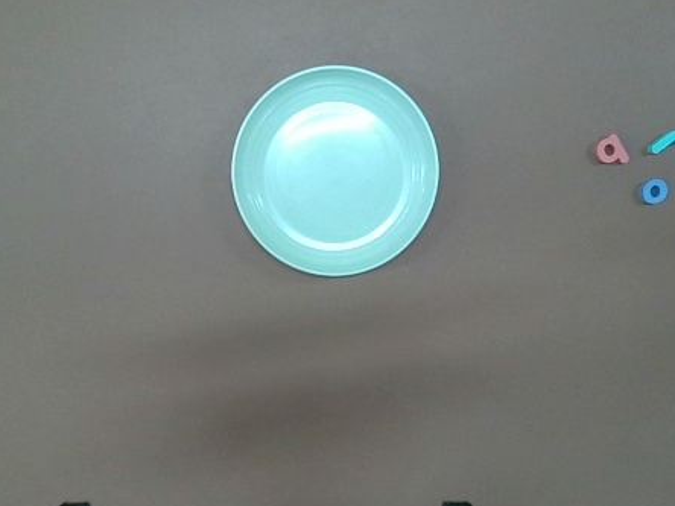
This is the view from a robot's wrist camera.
Judging by eye, pixel (272, 158) is 584 mm from the camera.
The estimated depth of pixel (513, 146) from the camera is 603 mm.
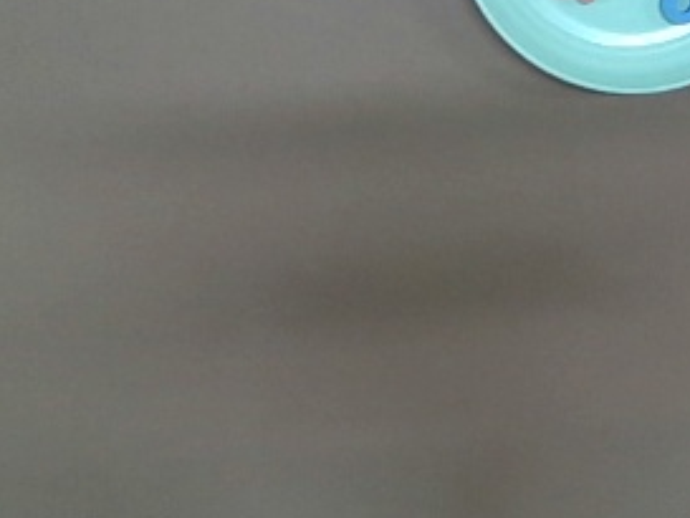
Judging by eye, pixel (617, 514) is 641 mm from the camera.
The estimated depth of pixel (112, 64) from the camera is 559 mm.
